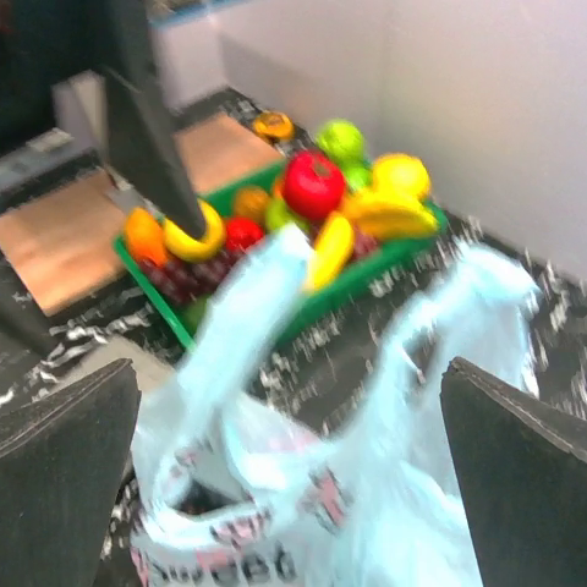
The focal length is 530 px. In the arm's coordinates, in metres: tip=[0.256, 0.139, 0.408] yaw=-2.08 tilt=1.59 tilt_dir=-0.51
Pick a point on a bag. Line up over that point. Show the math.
Bag: pixel (346, 500)
Spot straight below the gripper: below the image
Gap right in the image ≈ 0.023 m
Gap up in the image ≈ 0.028 m
Image right, in the arm's axes = (cos(yaw), sin(yaw)) = (cos(-2.08), sin(-2.08)) = (-0.487, -0.873)
Image up, in the arm's axes = (-sin(yaw), cos(yaw)) = (0.873, -0.487)
Move = gap right · image right + gap up · image up = 0.023 · (-0.487, -0.873) + 0.028 · (0.873, -0.487) = (0.013, -0.034) m
Target = tip + move = (0.256, 0.139) + (0.013, -0.034) = (0.269, 0.105) m
Length of the move = √(0.013² + (-0.034)²) = 0.036 m
Lined up to begin with (within 0.02 m)? 0.036 ≥ 0.02, so no
